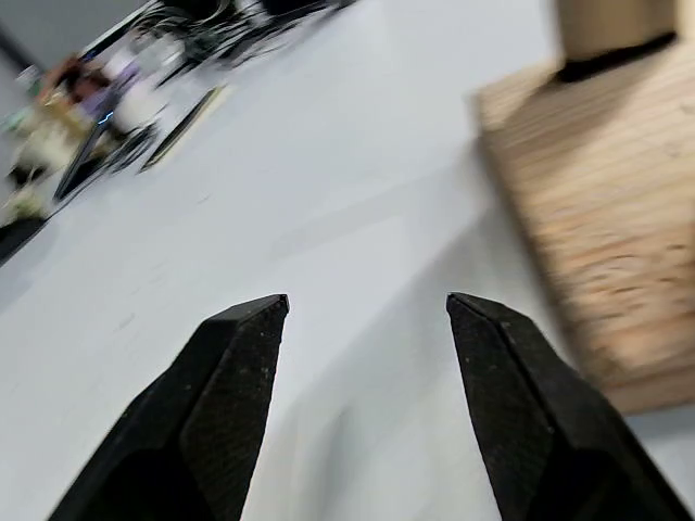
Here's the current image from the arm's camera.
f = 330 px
Operator: Report the depth value at pixel (646, 320). A rough figure will do.
Robot: about 8 cm
Operator: Pixel (291, 429) and pixel (655, 290): which of them is farther from the lens?
Robot: pixel (291, 429)
Operator: please estimate depth for pixel (458, 243)
A rough figure will do.
Robot: about 14 cm
Operator: Report the depth value at pixel (427, 436). A rough figure will do.
Robot: about 10 cm
Operator: Report the point-to-point distance between pixel (642, 130) and pixel (427, 436). A rough figure will do.
Robot: about 13 cm
Operator: Of pixel (642, 130) and pixel (639, 410), which is a longer way from the camera?
Robot: pixel (642, 130)
Operator: How far apart, point to point, are pixel (646, 320) and pixel (639, 410)? A rough figure will do.
Robot: about 2 cm
